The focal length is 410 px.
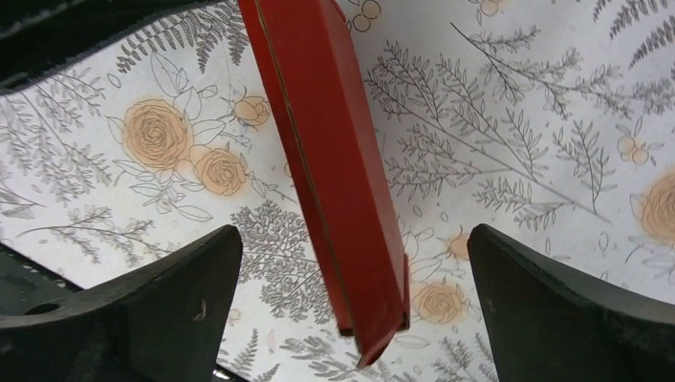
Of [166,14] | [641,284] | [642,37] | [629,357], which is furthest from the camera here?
[641,284]

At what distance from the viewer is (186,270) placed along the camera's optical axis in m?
0.105

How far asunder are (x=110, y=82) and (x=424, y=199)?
0.183 m

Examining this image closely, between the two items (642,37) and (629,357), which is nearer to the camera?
(629,357)

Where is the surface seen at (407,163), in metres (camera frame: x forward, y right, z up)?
(0.223, 0.038, 0.015)

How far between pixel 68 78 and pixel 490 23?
226mm

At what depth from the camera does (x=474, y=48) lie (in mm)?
203

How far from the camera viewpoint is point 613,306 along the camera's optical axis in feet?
0.236

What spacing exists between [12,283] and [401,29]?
282 millimetres

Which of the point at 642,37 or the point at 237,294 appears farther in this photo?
the point at 237,294

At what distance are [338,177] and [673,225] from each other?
0.209m

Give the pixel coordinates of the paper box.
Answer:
(325, 131)

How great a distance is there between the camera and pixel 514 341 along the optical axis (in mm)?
106

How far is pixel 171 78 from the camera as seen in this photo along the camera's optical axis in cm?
22.4

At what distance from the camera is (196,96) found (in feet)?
0.739

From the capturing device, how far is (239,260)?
15.2 centimetres

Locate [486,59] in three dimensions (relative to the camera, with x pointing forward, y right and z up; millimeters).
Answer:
(204, 75, 67)

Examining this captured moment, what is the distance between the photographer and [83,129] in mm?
237
